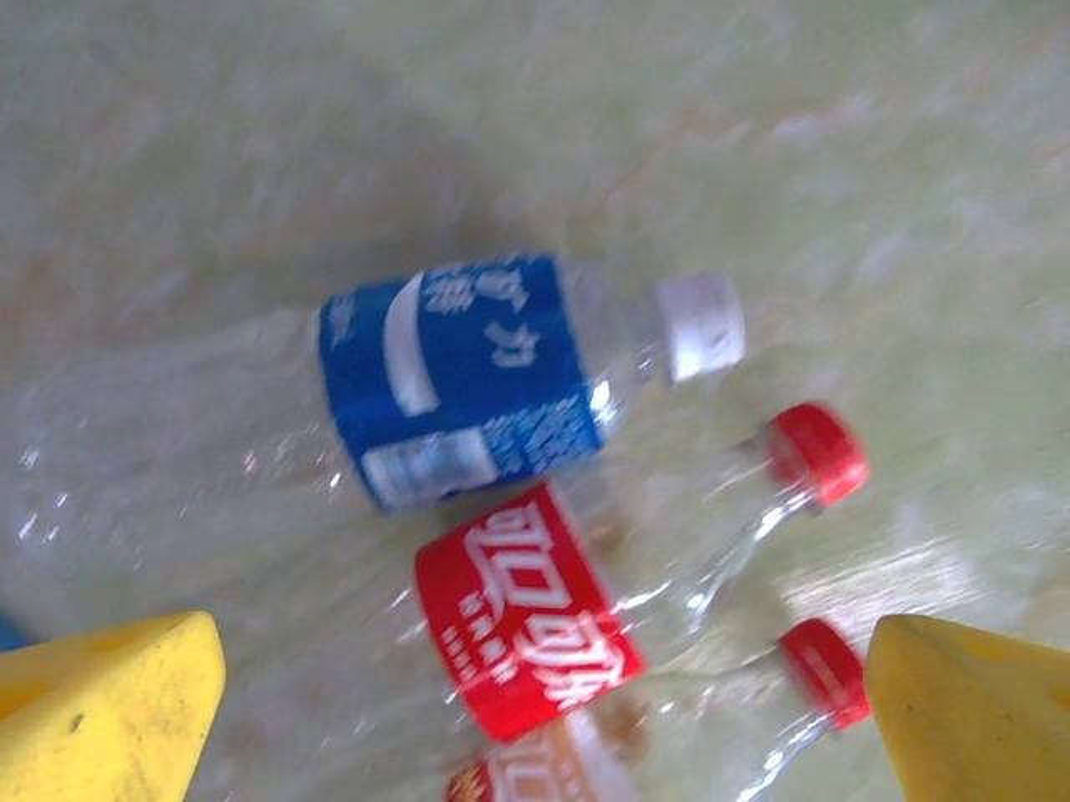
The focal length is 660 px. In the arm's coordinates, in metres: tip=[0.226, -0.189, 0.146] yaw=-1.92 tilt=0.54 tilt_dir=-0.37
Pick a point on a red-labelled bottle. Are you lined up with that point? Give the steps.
Red-labelled bottle: pixel (527, 610)
Where the gripper would land: (541, 519)
Error right in the image ≈ -0.003 m
Error up in the image ≈ -0.022 m
Image right, in the arm's axes = (cos(yaw), sin(yaw)) = (cos(-1.92), sin(-1.92)) = (-0.342, -0.940)
Image up, in the arm's axes = (-sin(yaw), cos(yaw)) = (0.940, -0.342)
Move = error right × image right + error up × image up = -0.003 × (-0.342, -0.940) + (-0.022) × (0.940, -0.342) = (-0.020, 0.010) m
Goal = tip + move = (0.226, -0.189) + (-0.020, 0.010) = (0.206, -0.179) m
Length of the move = √((-0.020)² + 0.010²) = 0.022 m
Lined up (within 0.02 m)? 0.022 ≥ 0.02, so no
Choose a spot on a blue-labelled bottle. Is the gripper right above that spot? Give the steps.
Blue-labelled bottle: pixel (460, 376)
Where the gripper would land: (541, 519)
Error right in the image ≈ -0.020 m
Error up in the image ≈ 0.037 m
Image right, in the arm's axes = (cos(yaw), sin(yaw)) = (cos(-1.92), sin(-1.92)) = (-0.342, -0.940)
Image up, in the arm's axes = (-sin(yaw), cos(yaw)) = (0.940, -0.342)
Move = error right × image right + error up × image up = -0.020 × (-0.342, -0.940) + 0.037 × (0.940, -0.342) = (0.042, 0.006) m
Goal = tip + move = (0.226, -0.189) + (0.042, 0.006) = (0.268, -0.183) m
Length of the move = √(0.042² + 0.006²) = 0.042 m
Lined up (within 0.02 m)? 0.042 ≥ 0.02, so no
